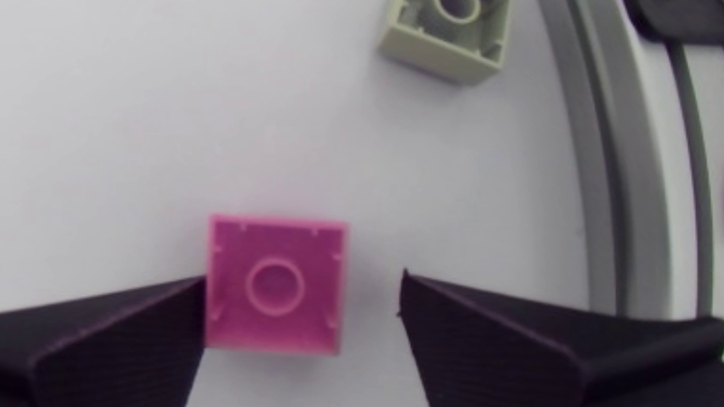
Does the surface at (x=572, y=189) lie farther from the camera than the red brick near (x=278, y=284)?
yes

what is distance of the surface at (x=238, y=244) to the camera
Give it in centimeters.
I'd say 9.9 cm.

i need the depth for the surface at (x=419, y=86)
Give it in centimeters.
Its depth is about 12.5 cm.

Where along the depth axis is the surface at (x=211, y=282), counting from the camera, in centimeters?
Depth: 9.7 cm.

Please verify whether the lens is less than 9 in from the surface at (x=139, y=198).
yes

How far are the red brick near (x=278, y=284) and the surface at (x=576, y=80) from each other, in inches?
About 4.4 in.

